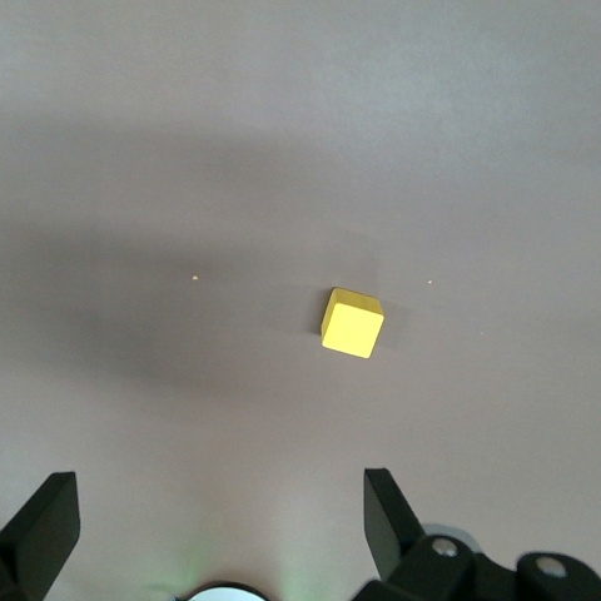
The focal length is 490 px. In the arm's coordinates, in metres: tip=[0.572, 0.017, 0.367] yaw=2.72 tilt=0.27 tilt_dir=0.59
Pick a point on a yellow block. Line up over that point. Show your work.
Yellow block: pixel (354, 316)
Spot straight below the gripper: (288, 242)
Offset right in the picture ~ 0.069 m
Offset up in the picture ~ -0.063 m
Picture right, in the arm's axes = (cos(yaw), sin(yaw)) = (cos(2.72), sin(2.72)) = (-0.912, 0.409)
Picture up, in the arm's axes = (-sin(yaw), cos(yaw)) = (-0.409, -0.912)
Move = offset right * picture right + offset up * picture up = 0.069 * (-0.912, 0.409) + (-0.063) * (-0.409, -0.912) = (-0.037, 0.086) m
New position = tip + move = (0.572, 0.017) + (-0.037, 0.086) = (0.535, 0.103) m
Length of the move = sqrt((-0.037)**2 + 0.086**2) = 0.094 m
Lined up before moving (within 0.02 m)? 0.094 >= 0.02, so no
